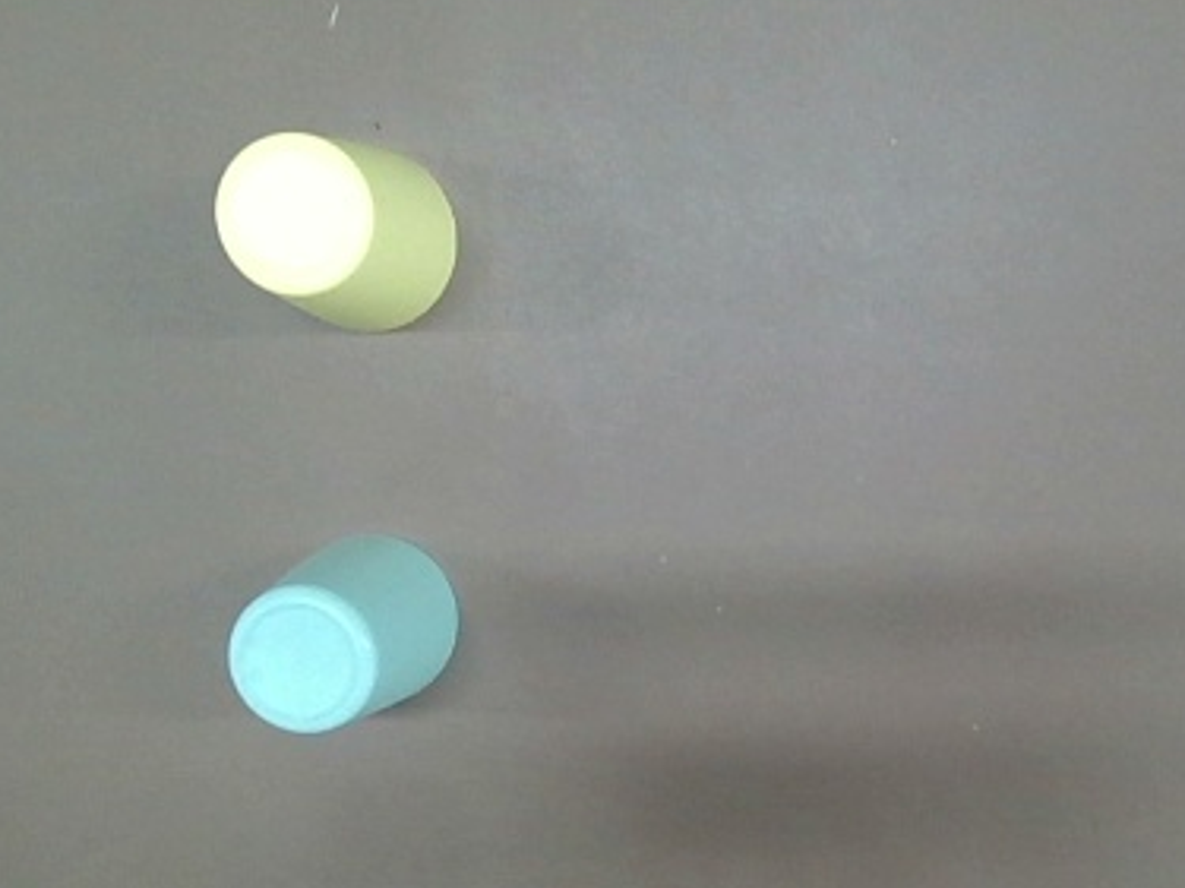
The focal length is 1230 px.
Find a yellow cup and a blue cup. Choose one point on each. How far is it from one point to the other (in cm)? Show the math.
Yellow cup: at (342, 225), depth ≈ 42.3 cm
Blue cup: at (349, 636), depth ≈ 44.7 cm
Difference in the image plane ≈ 14.4 cm
Depth difference = 44.7 - 42.3 = 2.4 cm
Straight-line distance = √(difference in the image plane² + depth difference²) = √(14.4² + 2.4²) = 14.6 cm
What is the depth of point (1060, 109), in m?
0.50
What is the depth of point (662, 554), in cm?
52.8
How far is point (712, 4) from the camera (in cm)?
49.5
